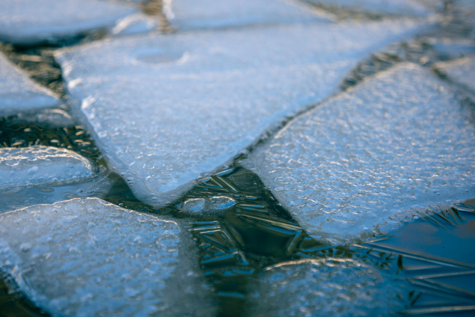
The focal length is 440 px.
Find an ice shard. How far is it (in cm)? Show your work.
Location: (209, 93)
Endpoints: (90, 124), (427, 25)
Size in the image = √((427 - 90)² + (124 - 25)²) = 351 px
Actual size ≈ 42.0 cm
Depth = focal length × actual size / size in the image = 440 × 42.0 / 351 = 52.6 cm
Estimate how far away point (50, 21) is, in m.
0.65
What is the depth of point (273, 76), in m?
0.55
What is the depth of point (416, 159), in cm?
43.5
